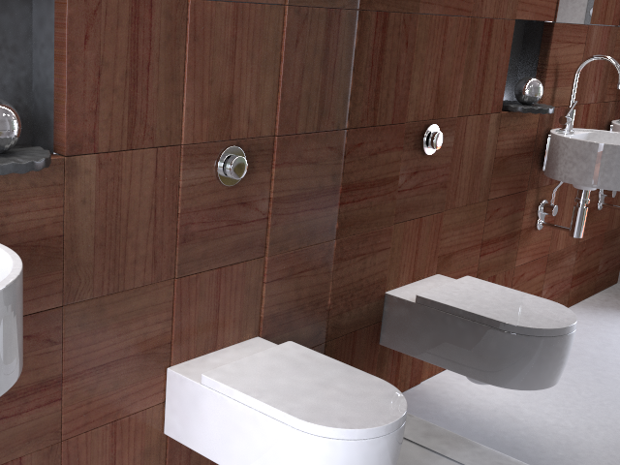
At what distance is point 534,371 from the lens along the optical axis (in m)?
2.14

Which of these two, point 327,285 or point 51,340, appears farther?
point 327,285

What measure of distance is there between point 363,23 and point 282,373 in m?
0.95

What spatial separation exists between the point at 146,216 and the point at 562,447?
3.75 feet

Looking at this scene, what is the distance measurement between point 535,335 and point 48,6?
4.42ft

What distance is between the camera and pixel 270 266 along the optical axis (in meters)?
2.26

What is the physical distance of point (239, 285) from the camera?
2.19 metres

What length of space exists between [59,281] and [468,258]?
103 centimetres

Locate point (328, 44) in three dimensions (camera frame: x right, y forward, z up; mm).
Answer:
(48, 2238, 487)

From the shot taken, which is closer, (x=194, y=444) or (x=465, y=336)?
(x=194, y=444)

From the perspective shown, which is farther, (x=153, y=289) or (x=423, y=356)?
(x=423, y=356)

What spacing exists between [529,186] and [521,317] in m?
0.32

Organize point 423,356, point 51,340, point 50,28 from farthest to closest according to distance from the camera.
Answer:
1. point 423,356
2. point 51,340
3. point 50,28

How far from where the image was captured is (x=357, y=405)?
1.90m

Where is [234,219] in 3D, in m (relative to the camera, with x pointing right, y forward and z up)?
(-0.19, 2.12, 0.03)

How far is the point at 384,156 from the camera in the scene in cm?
232

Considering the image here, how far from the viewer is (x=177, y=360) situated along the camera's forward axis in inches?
81.6

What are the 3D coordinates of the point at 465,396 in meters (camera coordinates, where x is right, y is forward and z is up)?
(0.40, 2.28, -0.43)

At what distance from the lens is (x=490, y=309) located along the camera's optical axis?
2194 mm

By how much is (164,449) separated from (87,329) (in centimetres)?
45

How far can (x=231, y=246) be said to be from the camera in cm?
213

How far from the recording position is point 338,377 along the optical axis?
2036mm

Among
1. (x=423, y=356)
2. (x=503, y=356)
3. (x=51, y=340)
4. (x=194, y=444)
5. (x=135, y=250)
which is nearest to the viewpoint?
(x=51, y=340)
